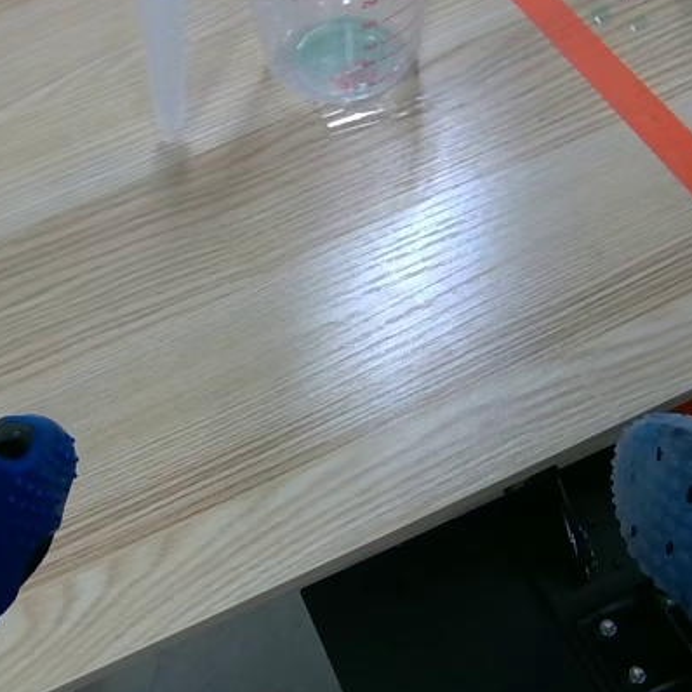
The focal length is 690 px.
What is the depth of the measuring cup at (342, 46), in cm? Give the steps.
Actual size ≈ 7.0 cm
Edge pixels: (263, 46), (418, 46)
Apparent size = 418 - 263 = 155 px
Distance from the camera = focal length × actual size / apparent size = 690 × 7.0 / 155 = 31.2 cm
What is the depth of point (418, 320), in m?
0.276
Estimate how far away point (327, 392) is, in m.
0.269
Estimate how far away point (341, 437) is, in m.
0.261
